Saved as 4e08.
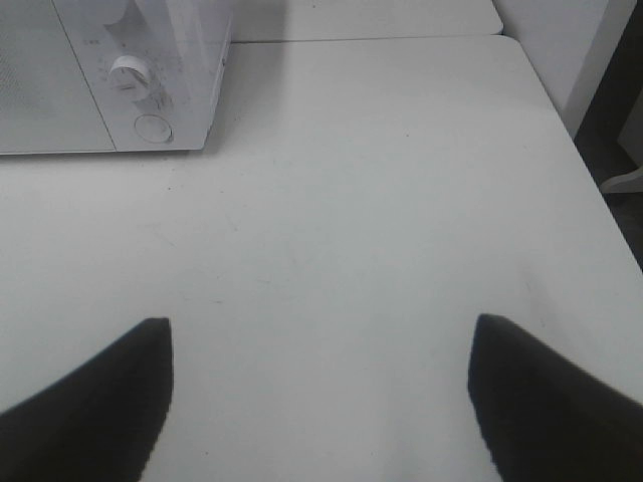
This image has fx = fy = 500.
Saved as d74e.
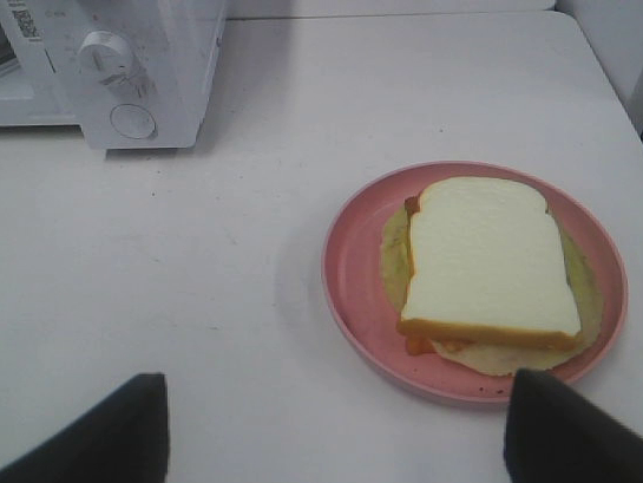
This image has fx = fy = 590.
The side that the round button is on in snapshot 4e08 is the left.
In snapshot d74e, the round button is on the left.
